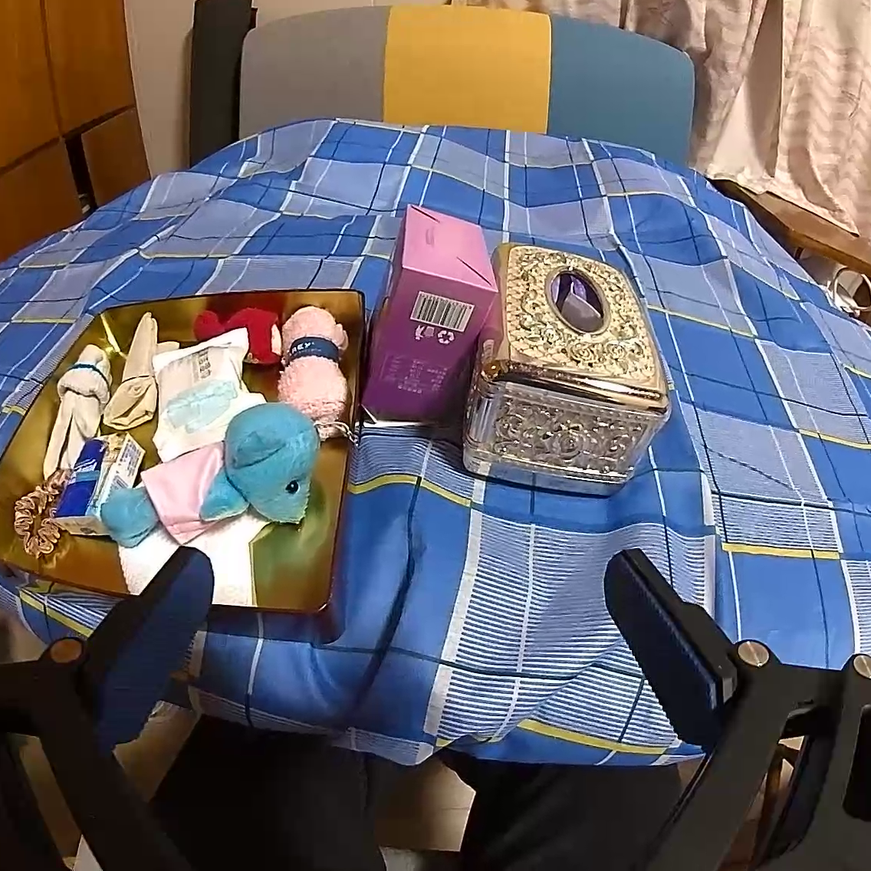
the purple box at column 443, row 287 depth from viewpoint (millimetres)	263
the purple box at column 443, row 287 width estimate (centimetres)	6
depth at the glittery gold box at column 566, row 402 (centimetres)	25
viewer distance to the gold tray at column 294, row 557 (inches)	11
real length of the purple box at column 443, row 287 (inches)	6
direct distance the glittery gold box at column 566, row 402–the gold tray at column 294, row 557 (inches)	7
